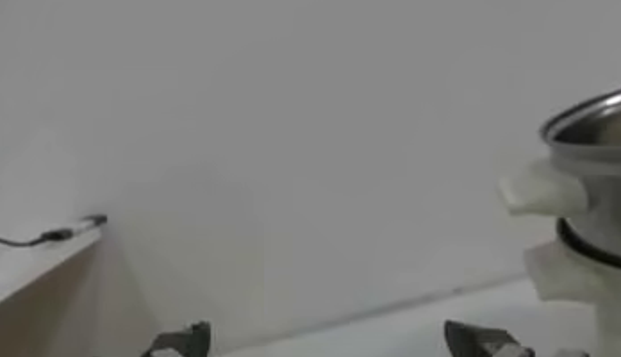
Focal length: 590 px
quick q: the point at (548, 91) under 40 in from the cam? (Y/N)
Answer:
Y.
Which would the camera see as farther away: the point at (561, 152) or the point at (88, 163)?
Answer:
The more distant is the point at (88, 163).
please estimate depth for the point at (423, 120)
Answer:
Around 27.6 in.
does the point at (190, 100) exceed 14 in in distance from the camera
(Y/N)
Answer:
Y.
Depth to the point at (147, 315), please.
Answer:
Its depth is about 30.5 in.
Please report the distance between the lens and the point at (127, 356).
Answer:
31.0 in or so.
